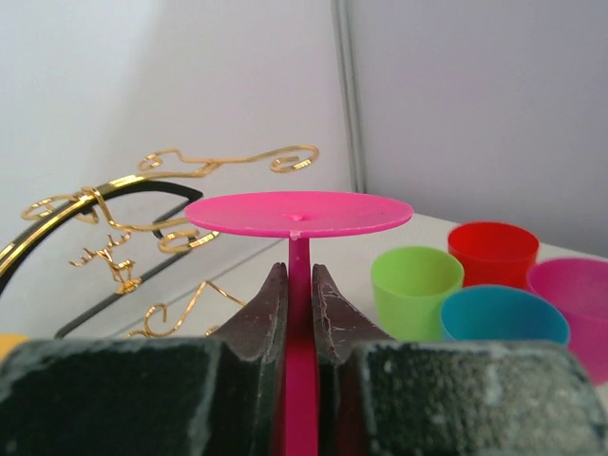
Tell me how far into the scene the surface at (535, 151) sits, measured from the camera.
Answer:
62.9 cm
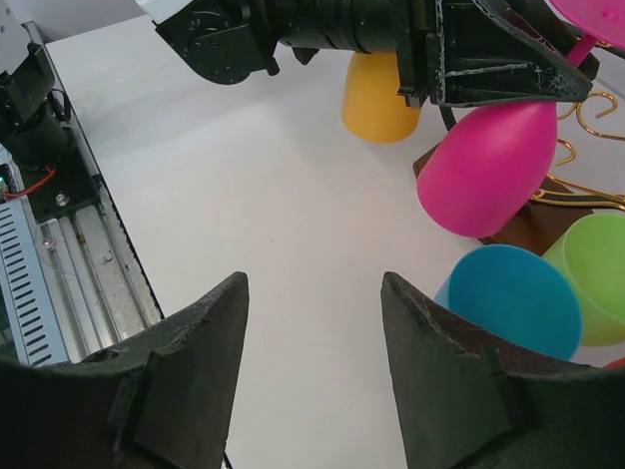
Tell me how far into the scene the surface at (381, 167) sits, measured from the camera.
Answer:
49.4 cm
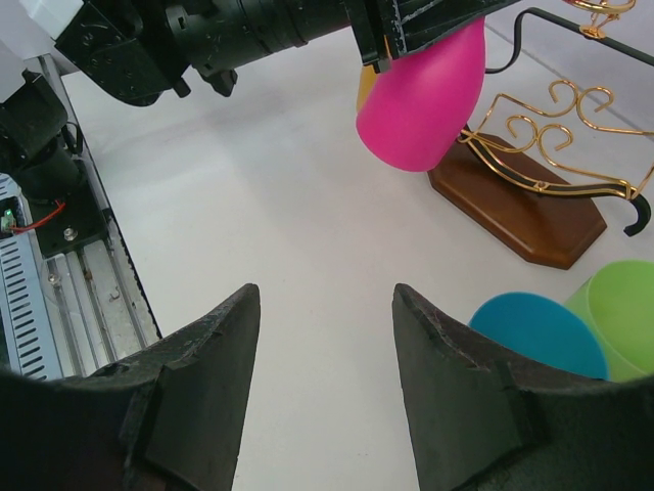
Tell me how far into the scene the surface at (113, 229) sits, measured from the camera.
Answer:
46.3 cm
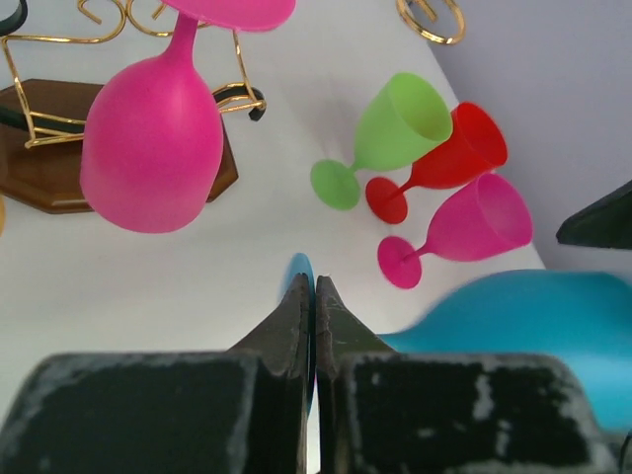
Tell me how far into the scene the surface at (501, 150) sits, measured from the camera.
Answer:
43.9 cm
